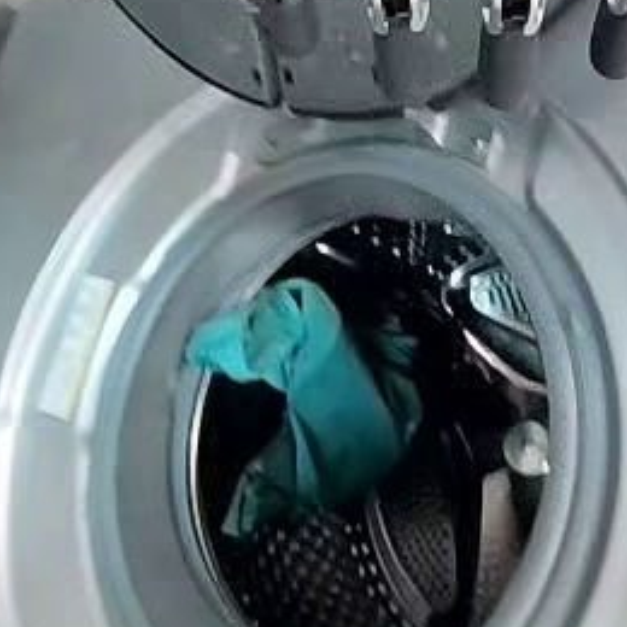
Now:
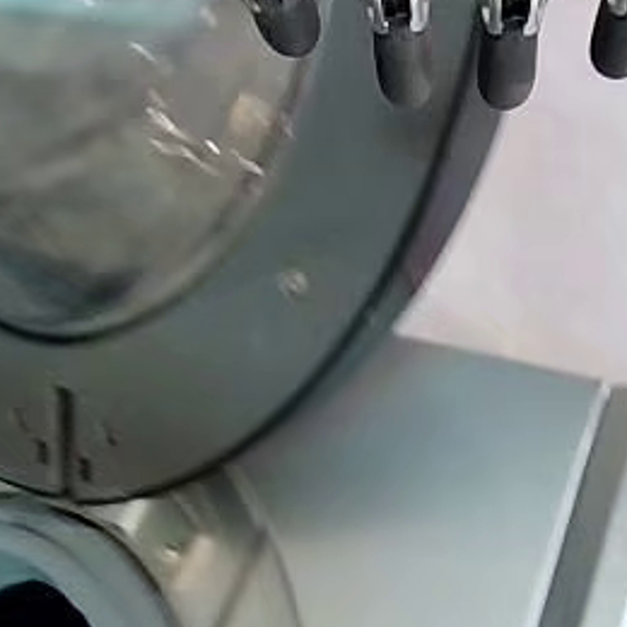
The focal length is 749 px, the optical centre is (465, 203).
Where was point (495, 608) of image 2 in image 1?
out of view
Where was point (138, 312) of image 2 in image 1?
out of view
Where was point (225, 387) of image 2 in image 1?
out of view
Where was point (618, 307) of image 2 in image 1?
out of view
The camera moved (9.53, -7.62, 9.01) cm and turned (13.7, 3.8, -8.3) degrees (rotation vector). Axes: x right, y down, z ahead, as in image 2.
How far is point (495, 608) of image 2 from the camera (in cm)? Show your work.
In image 1: out of view, so can't triangulate
Depth by eye: about 26.1 cm
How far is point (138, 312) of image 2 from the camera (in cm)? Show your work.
In image 1: out of view, so can't triangulate
Depth by eye: about 29.4 cm
